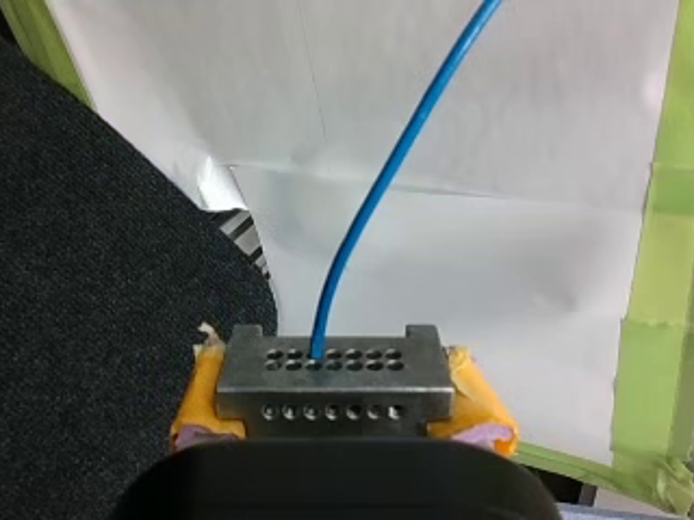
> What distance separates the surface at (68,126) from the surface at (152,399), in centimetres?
~20 centimetres
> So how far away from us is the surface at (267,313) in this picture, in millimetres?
~496 millimetres
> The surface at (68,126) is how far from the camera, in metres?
~0.46 metres
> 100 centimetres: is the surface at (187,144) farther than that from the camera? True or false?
false
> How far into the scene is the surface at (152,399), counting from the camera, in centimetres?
~41 centimetres
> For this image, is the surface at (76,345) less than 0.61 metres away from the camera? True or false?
true
